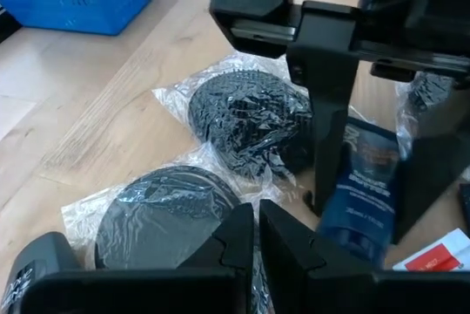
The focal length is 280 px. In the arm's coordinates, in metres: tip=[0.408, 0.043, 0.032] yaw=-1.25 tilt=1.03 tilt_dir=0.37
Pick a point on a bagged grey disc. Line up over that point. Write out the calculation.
Bagged grey disc: pixel (159, 219)
Spot straight below the gripper: (253, 244)
Gap right in the image ≈ -0.046 m
Gap up in the image ≈ 0.011 m
Image right, in the arm's axes = (cos(yaw), sin(yaw)) = (cos(-1.25), sin(-1.25)) = (0.315, -0.949)
Image up, in the arm's axes = (-sin(yaw), cos(yaw)) = (0.949, 0.315)
Move = gap right × image right + gap up × image up = -0.046 × (0.315, -0.949) + 0.011 × (0.949, 0.315) = (-0.004, 0.047) m
New position = tip + move = (0.408, 0.043) + (-0.004, 0.047) = (0.404, 0.090) m
Length of the move = √((-0.004)² + 0.047²) = 0.047 m
Lined up before the move (within 0.02 m)? 0.047 ≥ 0.02, so no
